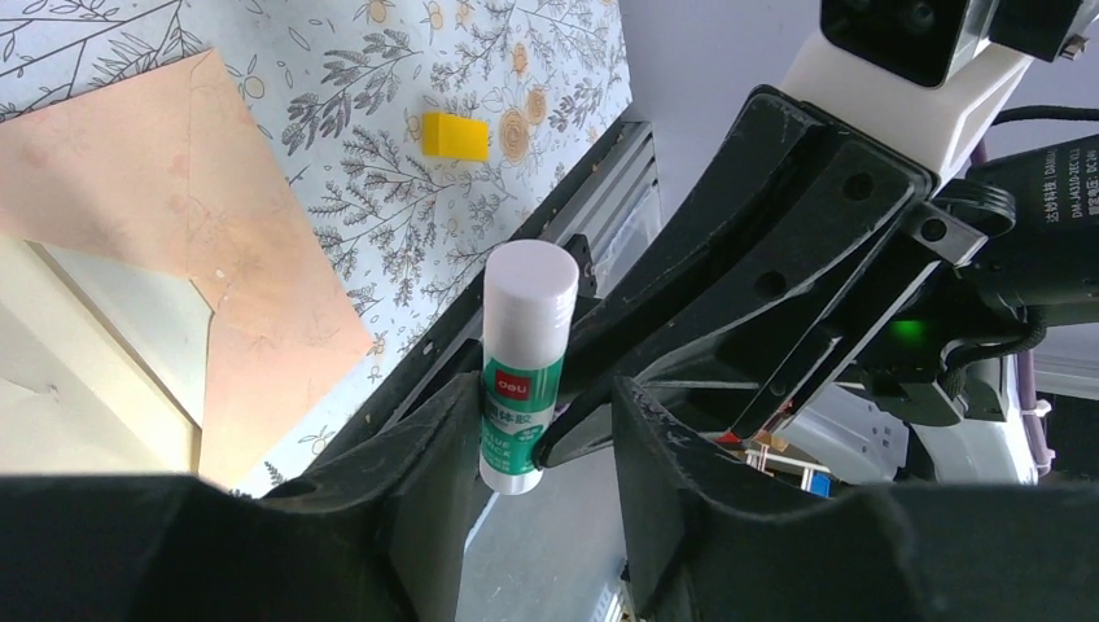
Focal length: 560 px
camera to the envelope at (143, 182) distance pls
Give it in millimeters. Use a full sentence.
The camera sees the envelope at (143, 182) at a depth of 207 millimeters.
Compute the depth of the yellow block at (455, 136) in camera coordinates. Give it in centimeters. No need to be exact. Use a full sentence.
The camera sees the yellow block at (455, 136) at a depth of 34 centimeters.
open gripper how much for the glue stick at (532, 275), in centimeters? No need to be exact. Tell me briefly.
The width of the glue stick at (532, 275) is 2 centimeters.
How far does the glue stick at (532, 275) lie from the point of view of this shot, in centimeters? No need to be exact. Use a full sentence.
In this image, the depth of the glue stick at (532, 275) is roughly 11 centimeters.
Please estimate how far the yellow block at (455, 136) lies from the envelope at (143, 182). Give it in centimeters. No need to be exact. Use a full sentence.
A straight line from the yellow block at (455, 136) to the envelope at (143, 182) would be 18 centimeters long.
